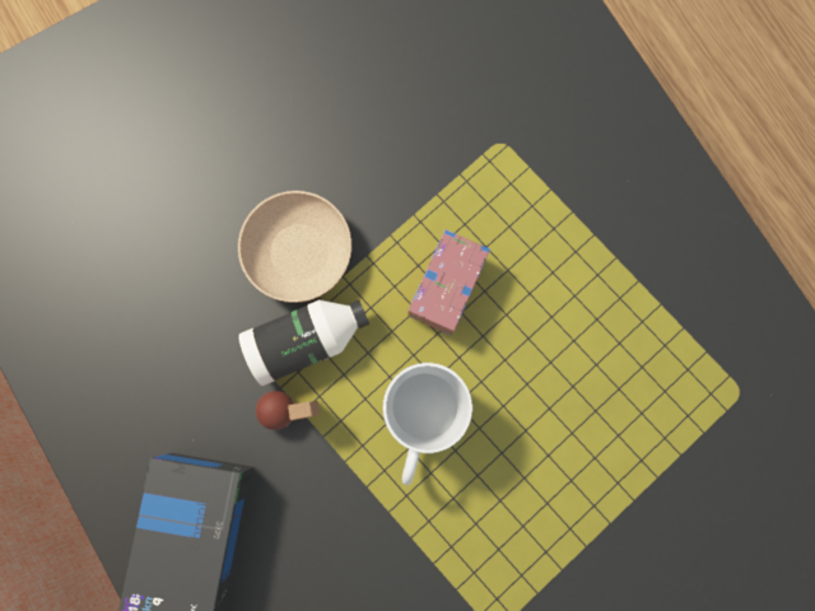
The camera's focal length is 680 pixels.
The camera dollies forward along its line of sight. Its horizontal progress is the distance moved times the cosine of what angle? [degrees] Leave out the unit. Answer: 82
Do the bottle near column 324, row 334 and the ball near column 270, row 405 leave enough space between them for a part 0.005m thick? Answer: Yes.
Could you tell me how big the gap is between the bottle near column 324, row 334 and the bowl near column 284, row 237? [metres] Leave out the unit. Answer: 0.005
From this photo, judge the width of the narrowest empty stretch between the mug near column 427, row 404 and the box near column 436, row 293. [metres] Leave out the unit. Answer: 0.044
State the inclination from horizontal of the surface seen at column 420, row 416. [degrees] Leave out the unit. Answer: 0
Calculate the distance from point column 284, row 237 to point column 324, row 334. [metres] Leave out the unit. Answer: 0.144
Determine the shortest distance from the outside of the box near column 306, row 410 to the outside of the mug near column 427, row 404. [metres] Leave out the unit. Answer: 0.076
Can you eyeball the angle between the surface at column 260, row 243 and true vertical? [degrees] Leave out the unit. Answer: 55
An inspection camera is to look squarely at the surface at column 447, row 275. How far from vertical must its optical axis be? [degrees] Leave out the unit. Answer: 0
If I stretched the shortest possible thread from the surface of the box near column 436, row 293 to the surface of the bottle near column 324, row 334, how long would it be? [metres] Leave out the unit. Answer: 0.044
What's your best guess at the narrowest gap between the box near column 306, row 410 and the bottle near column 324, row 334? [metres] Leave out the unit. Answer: 0.033
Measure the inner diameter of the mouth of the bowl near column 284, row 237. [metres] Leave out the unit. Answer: 0.122
